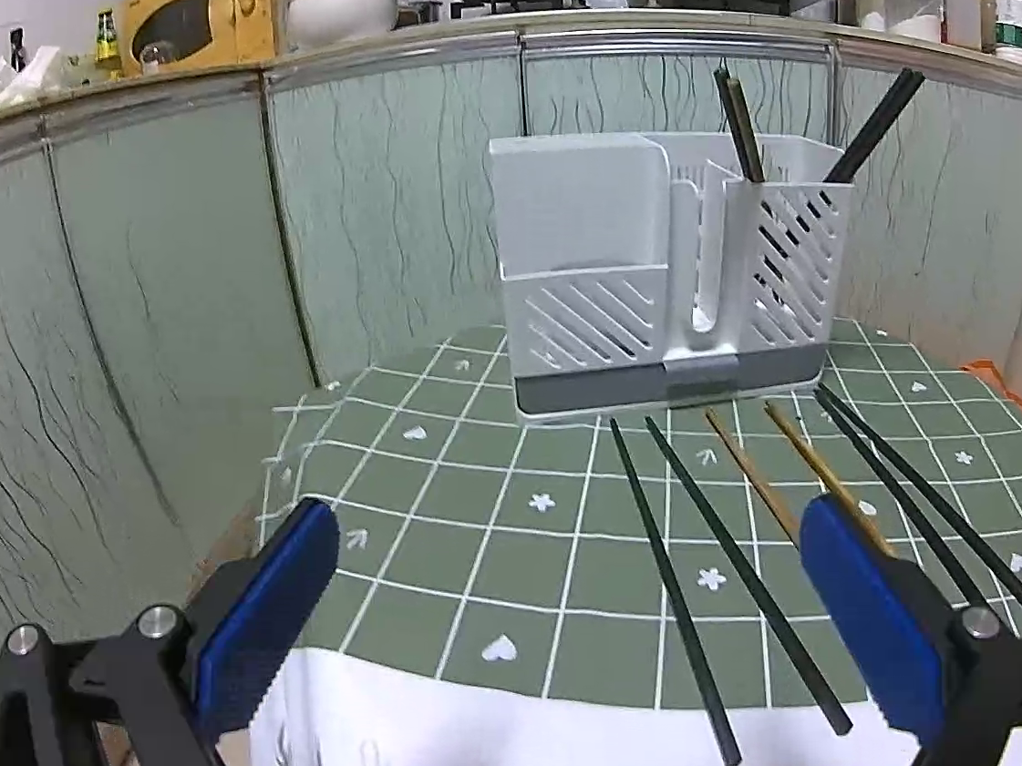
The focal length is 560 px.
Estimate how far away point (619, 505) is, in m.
0.31
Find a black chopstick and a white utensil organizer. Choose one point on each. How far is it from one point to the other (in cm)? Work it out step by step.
Black chopstick: pixel (714, 708), depth ≈ 19.5 cm
White utensil organizer: pixel (658, 280), depth ≈ 34.7 cm
Offset in the image plane ≈ 19.4 cm
Depth offset = 34.7 − 19.5 = 15.2 cm
Total distance = √(offset in the image plane² + depth offset²) = √(19.4² + 15.2²) = 24.6 cm
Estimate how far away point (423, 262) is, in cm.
88.8
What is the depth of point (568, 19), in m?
0.69
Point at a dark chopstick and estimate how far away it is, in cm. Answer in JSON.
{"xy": [831, 399], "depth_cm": 39.0}
